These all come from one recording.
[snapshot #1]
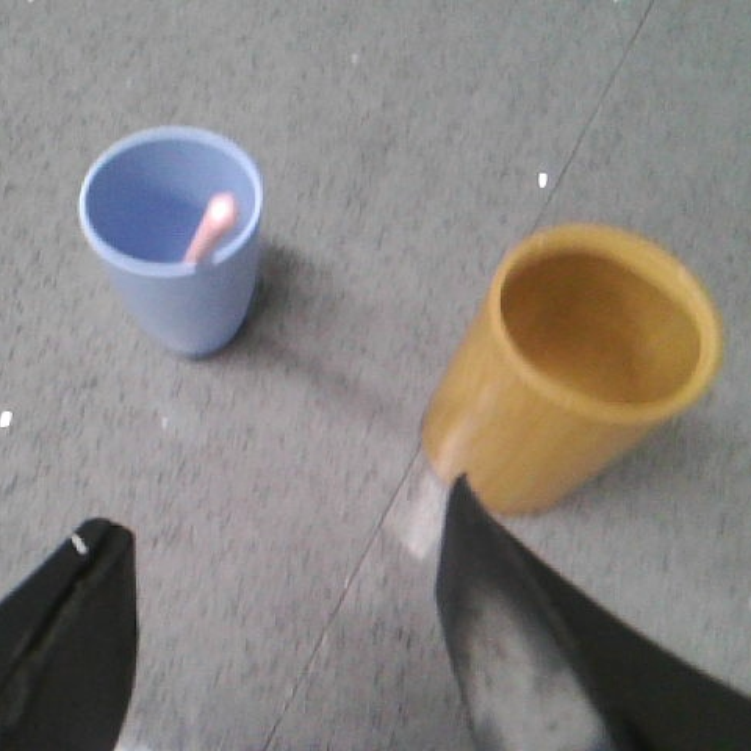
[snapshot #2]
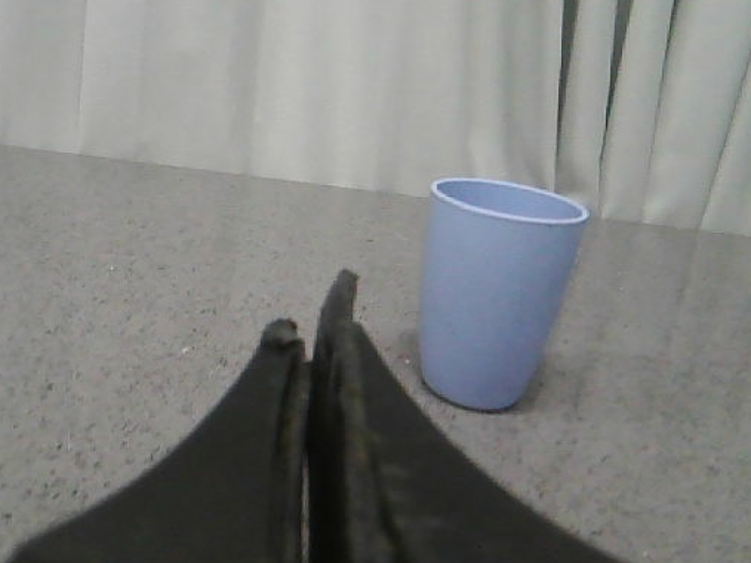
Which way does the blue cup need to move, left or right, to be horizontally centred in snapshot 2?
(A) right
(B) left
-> (B) left
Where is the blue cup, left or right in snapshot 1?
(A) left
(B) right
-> (A) left
